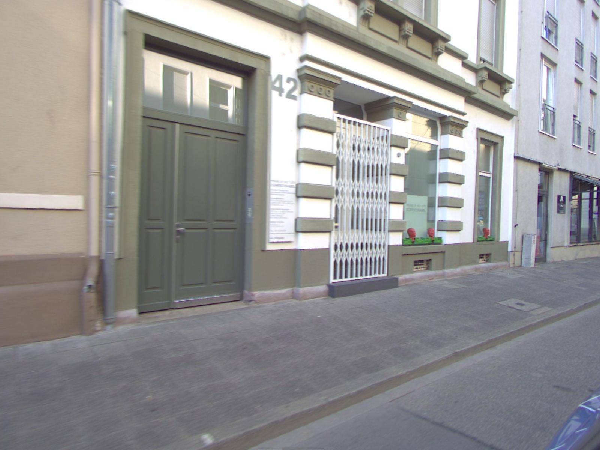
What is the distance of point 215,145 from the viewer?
527 cm

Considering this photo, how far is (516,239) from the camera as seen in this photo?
35.9 ft

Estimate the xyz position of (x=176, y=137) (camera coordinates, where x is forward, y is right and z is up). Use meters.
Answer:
(4.88, -1.63, 1.11)

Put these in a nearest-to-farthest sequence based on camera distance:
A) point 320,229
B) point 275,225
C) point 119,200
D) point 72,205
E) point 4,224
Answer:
point 4,224
point 72,205
point 119,200
point 275,225
point 320,229

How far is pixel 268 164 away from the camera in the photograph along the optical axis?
5.55 meters

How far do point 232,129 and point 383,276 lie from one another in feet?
12.2

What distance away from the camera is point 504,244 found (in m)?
10.6

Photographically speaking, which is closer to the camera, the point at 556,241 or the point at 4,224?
the point at 4,224

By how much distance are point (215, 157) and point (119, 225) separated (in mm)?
1612

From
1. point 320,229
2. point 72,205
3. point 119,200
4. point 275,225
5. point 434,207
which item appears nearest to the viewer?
point 72,205

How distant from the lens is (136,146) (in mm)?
4397

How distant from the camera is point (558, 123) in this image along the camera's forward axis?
12590 millimetres

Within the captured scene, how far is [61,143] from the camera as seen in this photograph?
13.0 feet

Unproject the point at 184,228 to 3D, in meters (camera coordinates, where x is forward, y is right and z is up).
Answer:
(4.99, -1.56, -0.05)

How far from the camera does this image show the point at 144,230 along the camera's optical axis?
4.70 meters

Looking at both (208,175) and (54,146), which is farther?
(208,175)

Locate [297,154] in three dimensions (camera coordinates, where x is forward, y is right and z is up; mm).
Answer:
(5934, -47, 1088)

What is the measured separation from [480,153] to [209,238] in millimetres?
7480

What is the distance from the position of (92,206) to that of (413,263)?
6.86 metres

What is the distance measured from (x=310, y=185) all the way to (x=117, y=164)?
2787mm

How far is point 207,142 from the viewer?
5185 millimetres

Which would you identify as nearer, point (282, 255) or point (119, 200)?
point (119, 200)

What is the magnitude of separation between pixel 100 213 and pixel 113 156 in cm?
63
